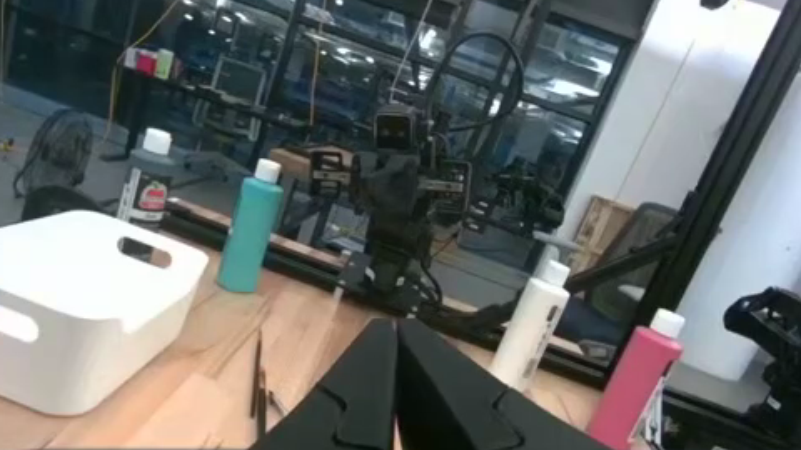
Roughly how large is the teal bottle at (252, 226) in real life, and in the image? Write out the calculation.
True size: about 16.6 cm
Edge pixels: (234, 290), (271, 160)
Size in pixels = sqrt((271 - 234)^2 + (290 - 160)^2) = 135 px
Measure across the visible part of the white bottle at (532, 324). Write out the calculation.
True size: about 5.1 cm
Edge pixels: (512, 315), (552, 333)
Size in pixels = sqrt((552 - 512)^2 + (333 - 315)^2) = 44 px
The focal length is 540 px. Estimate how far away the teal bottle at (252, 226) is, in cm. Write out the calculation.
Depth = focal length * true size / size in pixels = 540 * 16.6 / 135 = 66.4 cm
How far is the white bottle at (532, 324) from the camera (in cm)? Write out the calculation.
Depth = focal length * true size / size in pixels = 540 * 5.1 / 44 = 62.6 cm
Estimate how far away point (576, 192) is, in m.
4.393
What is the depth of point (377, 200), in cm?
60.9
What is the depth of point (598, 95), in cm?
427.7
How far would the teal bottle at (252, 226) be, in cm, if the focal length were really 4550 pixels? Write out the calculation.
Depth = focal length * true size / size in pixels = 4550 * 16.6 / 135 = 559.5 cm
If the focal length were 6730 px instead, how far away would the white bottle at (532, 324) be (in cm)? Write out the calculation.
Depth = focal length * true size / size in pixels = 6730 * 5.1 / 44 = 780.1 cm
